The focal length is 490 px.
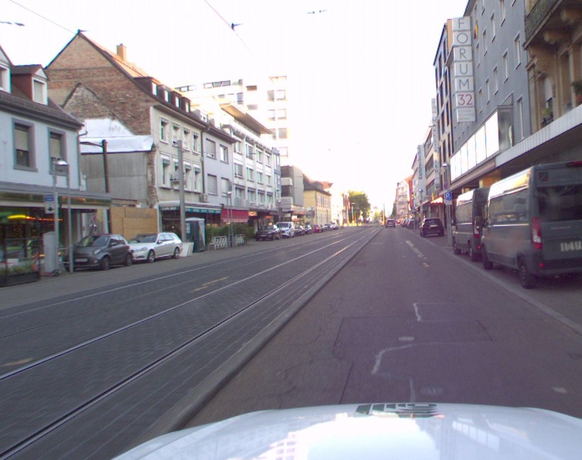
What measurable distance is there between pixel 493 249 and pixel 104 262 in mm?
16754

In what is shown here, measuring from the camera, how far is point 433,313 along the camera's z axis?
7630mm

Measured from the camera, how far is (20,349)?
701cm

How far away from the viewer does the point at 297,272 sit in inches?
572

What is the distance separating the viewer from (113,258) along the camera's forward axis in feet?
78.2

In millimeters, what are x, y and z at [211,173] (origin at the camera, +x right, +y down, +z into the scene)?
(-6805, -5150, 47720)

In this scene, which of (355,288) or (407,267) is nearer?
(355,288)

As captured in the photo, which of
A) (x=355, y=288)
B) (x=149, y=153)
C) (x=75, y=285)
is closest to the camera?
(x=355, y=288)

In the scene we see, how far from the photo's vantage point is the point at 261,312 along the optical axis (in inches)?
322

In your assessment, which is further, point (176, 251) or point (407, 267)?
point (176, 251)

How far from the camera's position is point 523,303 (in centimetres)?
800

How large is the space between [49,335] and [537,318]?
700 centimetres

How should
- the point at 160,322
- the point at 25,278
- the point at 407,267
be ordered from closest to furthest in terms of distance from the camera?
1. the point at 160,322
2. the point at 407,267
3. the point at 25,278

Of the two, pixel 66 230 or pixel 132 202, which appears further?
pixel 132 202

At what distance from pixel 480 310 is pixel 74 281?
14.2 m

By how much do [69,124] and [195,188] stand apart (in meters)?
17.2

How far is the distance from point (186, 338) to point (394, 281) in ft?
20.6

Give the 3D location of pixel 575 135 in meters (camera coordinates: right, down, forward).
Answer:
(8.20, -2.68, 12.82)

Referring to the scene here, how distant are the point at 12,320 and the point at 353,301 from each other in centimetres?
582

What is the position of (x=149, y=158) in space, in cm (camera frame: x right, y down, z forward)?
(-947, -495, 3725)

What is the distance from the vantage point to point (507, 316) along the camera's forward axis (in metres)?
7.07

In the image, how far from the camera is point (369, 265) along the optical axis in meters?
16.2

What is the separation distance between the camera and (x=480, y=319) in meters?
7.01
